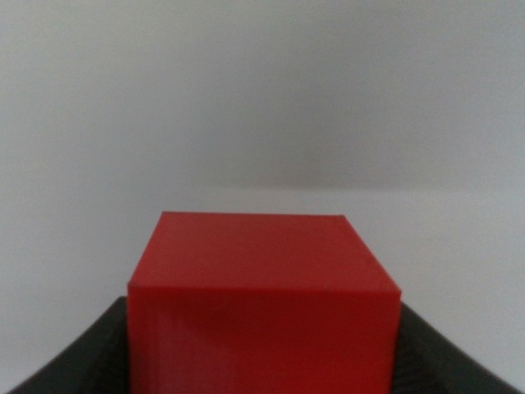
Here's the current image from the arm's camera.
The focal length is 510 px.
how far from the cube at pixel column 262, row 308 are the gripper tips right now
18 mm
